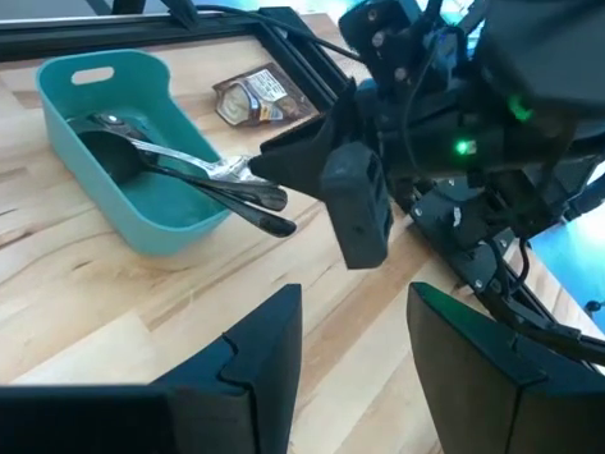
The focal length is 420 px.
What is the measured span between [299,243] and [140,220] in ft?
0.545

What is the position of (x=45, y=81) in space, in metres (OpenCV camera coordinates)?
(-0.174, -0.099, 0.288)

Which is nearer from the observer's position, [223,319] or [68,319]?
[68,319]

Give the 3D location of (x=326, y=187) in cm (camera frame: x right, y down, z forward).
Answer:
(1.1, -1.7, 18.0)

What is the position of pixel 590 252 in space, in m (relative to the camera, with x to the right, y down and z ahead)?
(1.883, 0.167, 2.591)

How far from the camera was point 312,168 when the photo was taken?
254 millimetres

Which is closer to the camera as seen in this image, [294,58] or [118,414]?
[118,414]

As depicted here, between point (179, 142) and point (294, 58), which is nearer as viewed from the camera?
point (179, 142)

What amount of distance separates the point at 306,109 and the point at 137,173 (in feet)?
0.804

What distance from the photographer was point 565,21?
0.136 meters

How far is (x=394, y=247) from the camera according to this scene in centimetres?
46.0

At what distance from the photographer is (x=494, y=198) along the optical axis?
17.43 inches

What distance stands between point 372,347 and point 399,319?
0.050 m

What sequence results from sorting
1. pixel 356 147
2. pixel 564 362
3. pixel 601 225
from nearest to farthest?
pixel 564 362, pixel 356 147, pixel 601 225

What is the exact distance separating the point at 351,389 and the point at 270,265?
0.411 feet

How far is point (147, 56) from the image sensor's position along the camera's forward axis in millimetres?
339

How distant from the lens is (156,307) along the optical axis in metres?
0.302

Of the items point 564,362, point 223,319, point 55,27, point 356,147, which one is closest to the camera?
point 564,362

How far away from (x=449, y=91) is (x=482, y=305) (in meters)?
0.351

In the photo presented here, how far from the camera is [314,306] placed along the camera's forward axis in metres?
0.367

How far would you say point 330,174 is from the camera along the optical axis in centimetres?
18.0

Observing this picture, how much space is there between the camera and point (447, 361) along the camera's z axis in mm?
80

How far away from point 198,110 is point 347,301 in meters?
0.239
